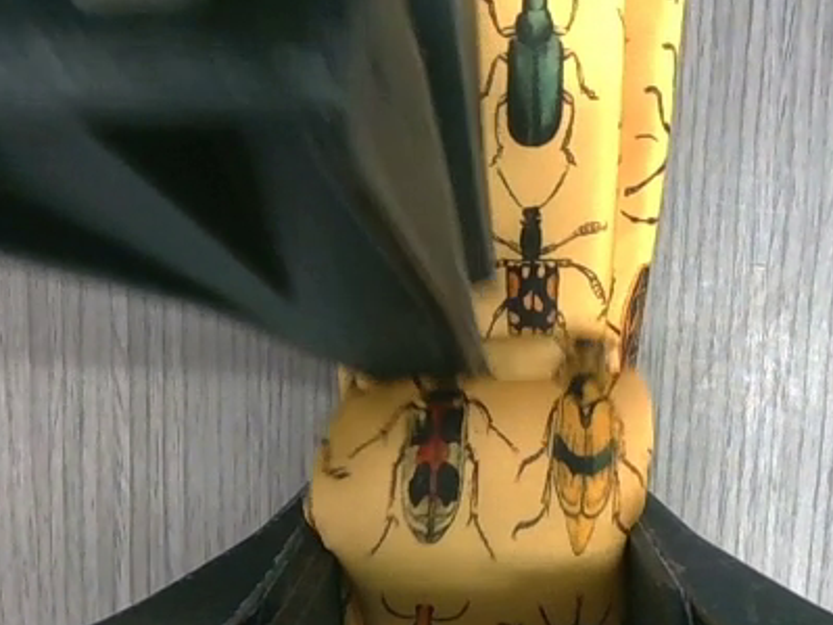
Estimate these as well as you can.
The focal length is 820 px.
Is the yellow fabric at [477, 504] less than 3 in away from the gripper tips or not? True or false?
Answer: True.
